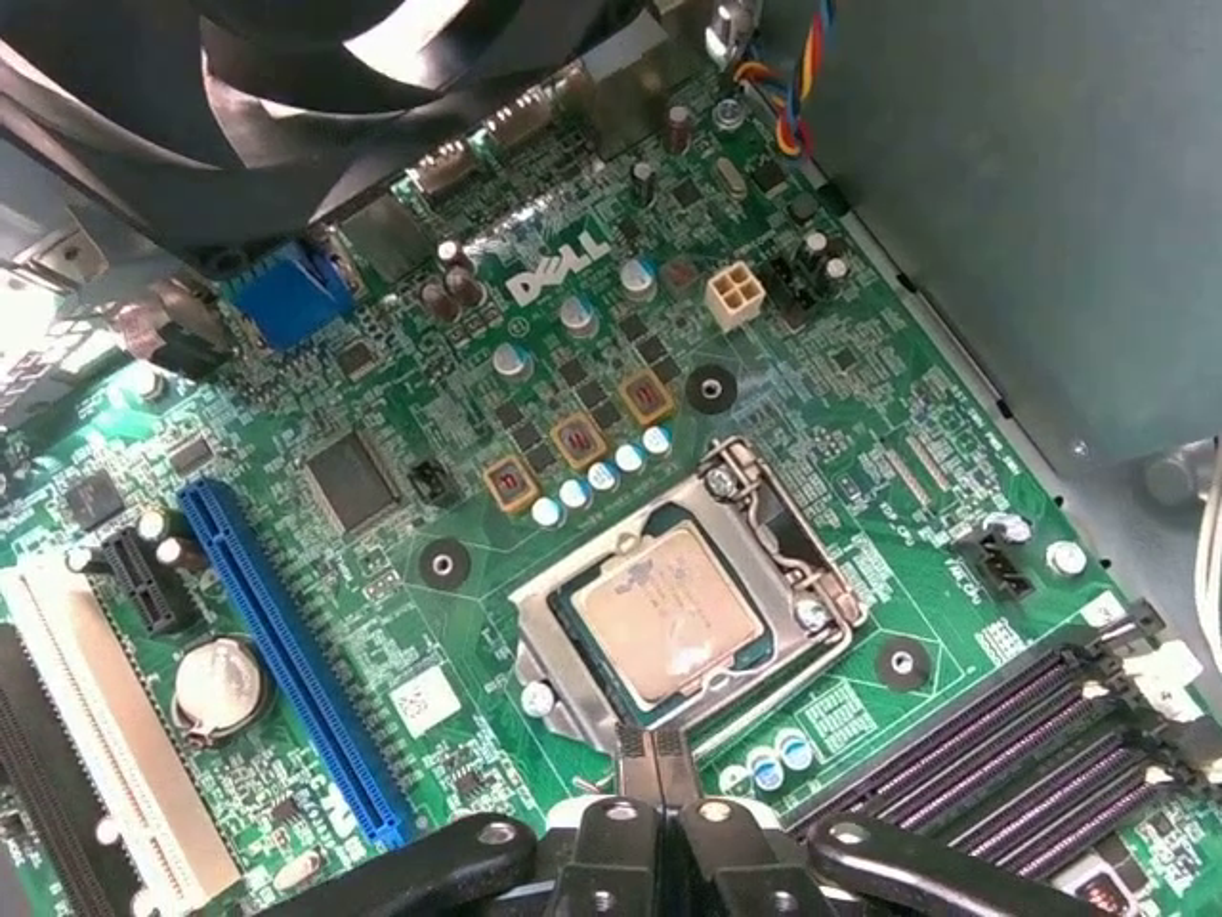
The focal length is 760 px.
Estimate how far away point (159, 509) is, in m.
0.170
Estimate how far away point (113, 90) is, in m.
0.102
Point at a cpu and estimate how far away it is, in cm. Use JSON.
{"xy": [669, 621], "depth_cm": 16.5}
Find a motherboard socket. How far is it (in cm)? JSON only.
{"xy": [766, 501], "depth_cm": 17.3}
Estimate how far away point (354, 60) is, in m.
0.119
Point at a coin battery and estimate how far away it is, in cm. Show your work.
Pixel: (214, 681)
Endpoints: (172, 716), (259, 663)
Apparent size = √((259 − 172)² + (716 − 663)²) = 102 px
Physical size ≈ 2.3 cm
Depth = focal length × physical size ÷ apparent size = 760 × 2.3 ÷ 102 = 17.1 cm
